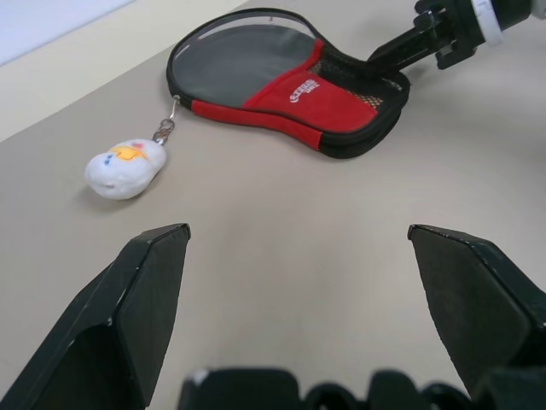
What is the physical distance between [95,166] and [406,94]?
275mm

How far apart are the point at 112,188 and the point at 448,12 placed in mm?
305

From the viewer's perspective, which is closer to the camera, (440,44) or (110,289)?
(110,289)

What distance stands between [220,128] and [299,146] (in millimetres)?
84

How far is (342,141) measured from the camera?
10.95 inches

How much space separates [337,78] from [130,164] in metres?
0.211

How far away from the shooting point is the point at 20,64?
0.484 meters

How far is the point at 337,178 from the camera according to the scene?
0.904ft

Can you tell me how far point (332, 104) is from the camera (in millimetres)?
305

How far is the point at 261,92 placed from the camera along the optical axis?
0.335 meters

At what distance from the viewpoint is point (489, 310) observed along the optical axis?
0.068 metres

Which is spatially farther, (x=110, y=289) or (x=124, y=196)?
(x=124, y=196)

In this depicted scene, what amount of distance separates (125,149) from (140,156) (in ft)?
0.045

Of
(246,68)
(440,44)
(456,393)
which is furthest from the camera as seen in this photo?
(246,68)

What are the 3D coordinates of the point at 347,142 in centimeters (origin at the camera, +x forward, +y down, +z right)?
(27.8, -5.3, 6.2)

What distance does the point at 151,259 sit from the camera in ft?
0.239

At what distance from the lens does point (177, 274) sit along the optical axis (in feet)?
0.305

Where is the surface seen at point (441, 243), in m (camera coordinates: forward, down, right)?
(0.087, 0.010, 0.044)

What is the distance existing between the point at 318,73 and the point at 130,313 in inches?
12.88

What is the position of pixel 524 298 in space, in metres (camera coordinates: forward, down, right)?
(0.062, 0.017, 0.047)

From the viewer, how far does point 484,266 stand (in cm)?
7.0

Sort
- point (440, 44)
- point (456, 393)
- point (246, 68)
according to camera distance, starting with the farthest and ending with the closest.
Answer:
point (246, 68) → point (440, 44) → point (456, 393)
